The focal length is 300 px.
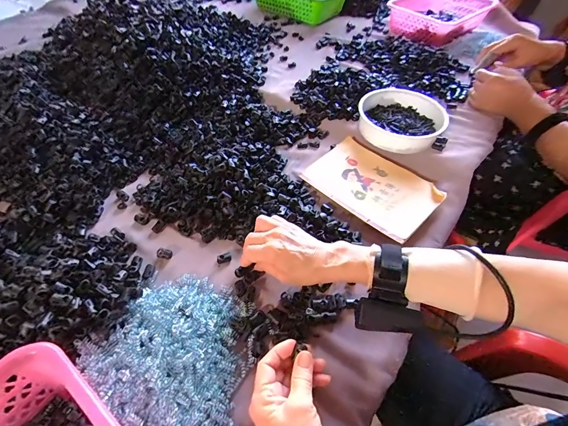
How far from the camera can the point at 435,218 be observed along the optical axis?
0.49 meters

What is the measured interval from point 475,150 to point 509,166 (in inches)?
7.08

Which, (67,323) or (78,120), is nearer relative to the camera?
(67,323)

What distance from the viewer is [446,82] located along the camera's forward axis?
28.61 inches

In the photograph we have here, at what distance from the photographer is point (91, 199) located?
48.0 centimetres

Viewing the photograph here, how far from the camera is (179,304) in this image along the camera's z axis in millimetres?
371

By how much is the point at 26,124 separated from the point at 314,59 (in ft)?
2.13

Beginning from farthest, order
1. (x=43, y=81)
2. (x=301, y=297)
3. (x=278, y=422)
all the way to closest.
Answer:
(x=43, y=81)
(x=301, y=297)
(x=278, y=422)

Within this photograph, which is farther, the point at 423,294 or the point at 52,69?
the point at 52,69

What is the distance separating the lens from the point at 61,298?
0.34 meters

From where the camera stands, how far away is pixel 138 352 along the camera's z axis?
1.094 ft

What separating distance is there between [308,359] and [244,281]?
0.448 feet

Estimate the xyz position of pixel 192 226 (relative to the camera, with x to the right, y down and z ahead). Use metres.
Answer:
(-0.140, 0.021, 0.461)

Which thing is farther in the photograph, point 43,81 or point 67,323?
point 43,81

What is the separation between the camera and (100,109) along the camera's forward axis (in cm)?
57.6

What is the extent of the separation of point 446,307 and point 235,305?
0.25m

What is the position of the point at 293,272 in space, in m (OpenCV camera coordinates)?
(0.012, 0.072, 0.363)

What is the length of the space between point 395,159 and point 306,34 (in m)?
0.57

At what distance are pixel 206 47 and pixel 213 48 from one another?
2.3 cm

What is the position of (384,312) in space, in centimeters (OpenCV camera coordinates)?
(11.1, 11.0, 33.1)

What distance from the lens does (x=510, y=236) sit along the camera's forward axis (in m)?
0.70

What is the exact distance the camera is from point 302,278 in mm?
364

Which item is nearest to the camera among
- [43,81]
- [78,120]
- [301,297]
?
[301,297]
